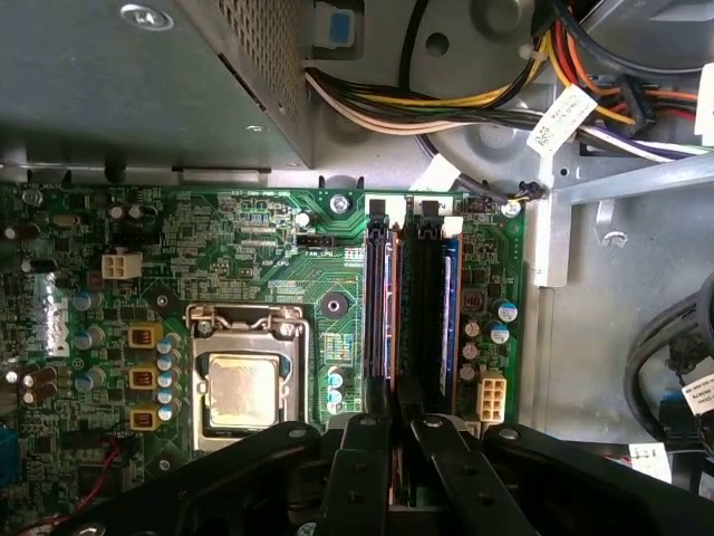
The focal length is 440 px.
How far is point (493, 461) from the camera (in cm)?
10.7
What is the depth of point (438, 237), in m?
0.170
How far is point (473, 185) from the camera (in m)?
0.184
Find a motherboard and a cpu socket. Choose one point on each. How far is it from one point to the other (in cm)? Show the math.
Motherboard: at (176, 321), depth ≈ 19.2 cm
Cpu socket: at (249, 376), depth ≈ 18.9 cm
Offset across the image ≈ 4.0 cm
Depth offset = 19.2 - 18.9 = 0.3 cm
Total distance = √(offset across the image² + depth offset²) = √(4.0² + 0.3²) = 4.0 cm
